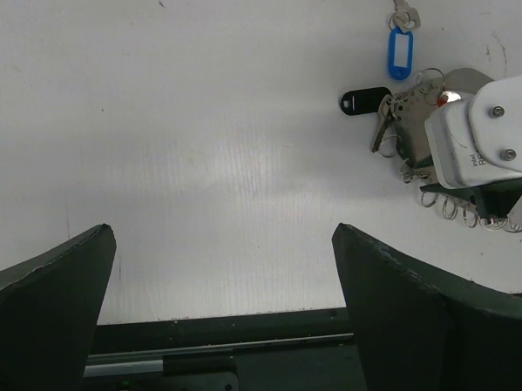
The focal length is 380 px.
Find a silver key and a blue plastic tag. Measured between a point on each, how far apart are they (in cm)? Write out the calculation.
Silver key: pixel (405, 16), depth ≈ 34.1 cm
Blue plastic tag: pixel (400, 38), depth ≈ 34.1 cm
Difference across the image ≈ 2.1 cm
Depth difference = 34.1 − 34.1 = 0.0 cm
Total distance = √(difference across the image² + depth difference²) = √(2.1² + 0.0²) = 2.1 cm
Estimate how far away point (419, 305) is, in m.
0.084
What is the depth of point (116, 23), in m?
0.317
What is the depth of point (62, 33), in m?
0.313
